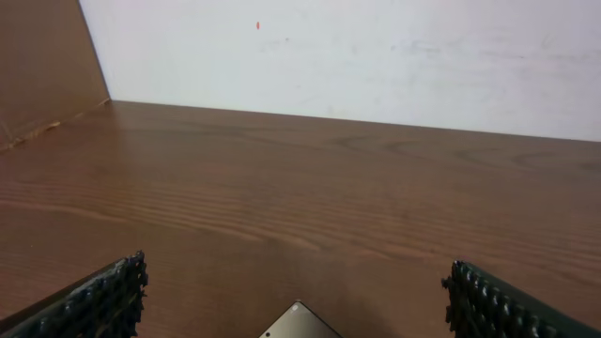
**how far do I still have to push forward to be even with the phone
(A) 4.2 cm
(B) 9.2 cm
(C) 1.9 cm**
(B) 9.2 cm

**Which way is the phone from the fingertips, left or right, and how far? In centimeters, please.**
0.3 cm left

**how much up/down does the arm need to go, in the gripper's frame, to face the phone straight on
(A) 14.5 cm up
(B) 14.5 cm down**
(B) 14.5 cm down

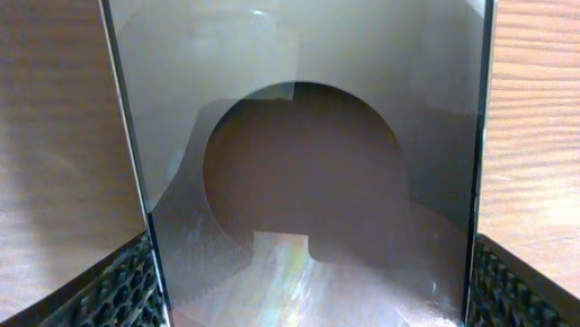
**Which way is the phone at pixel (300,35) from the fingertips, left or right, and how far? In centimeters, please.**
0.4 cm left

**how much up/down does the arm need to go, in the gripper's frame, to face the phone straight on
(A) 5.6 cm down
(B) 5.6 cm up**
(B) 5.6 cm up

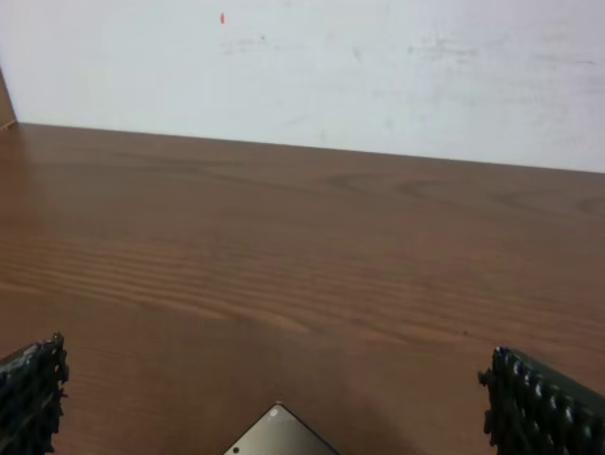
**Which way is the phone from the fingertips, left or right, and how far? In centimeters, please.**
0.3 cm left

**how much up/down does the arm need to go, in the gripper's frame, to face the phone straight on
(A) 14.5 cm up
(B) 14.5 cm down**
(B) 14.5 cm down

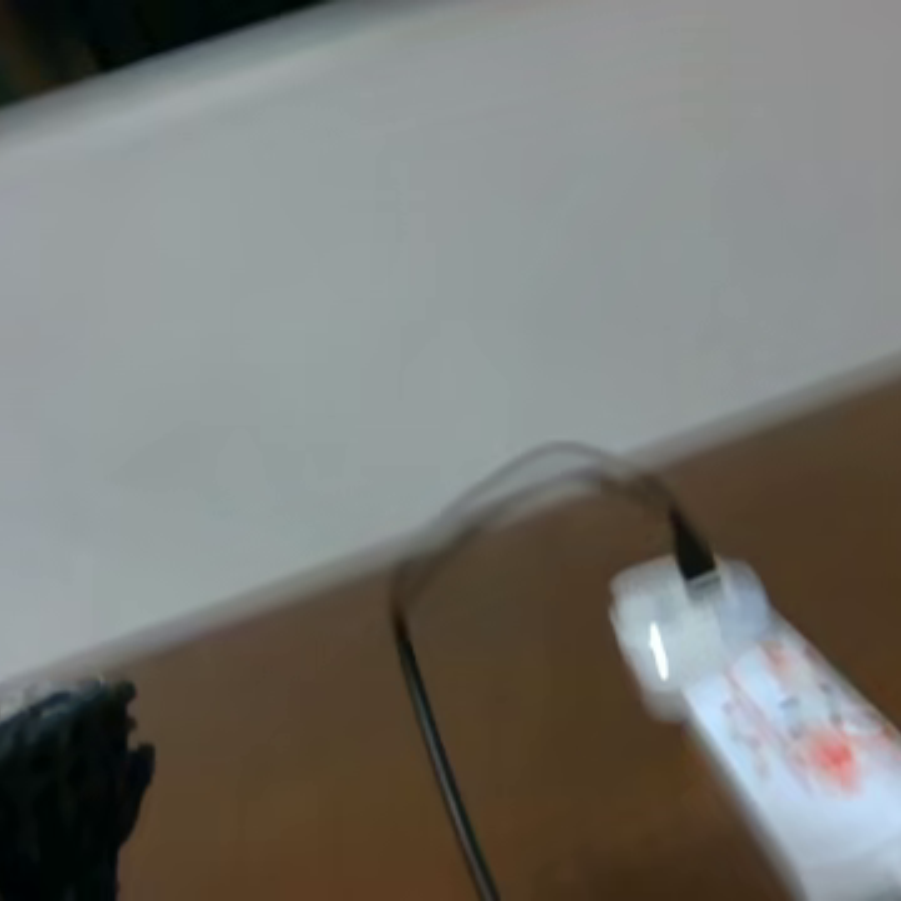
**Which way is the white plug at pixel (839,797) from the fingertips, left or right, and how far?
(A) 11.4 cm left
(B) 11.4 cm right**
(B) 11.4 cm right

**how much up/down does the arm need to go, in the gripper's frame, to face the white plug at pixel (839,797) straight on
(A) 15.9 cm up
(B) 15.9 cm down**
(B) 15.9 cm down

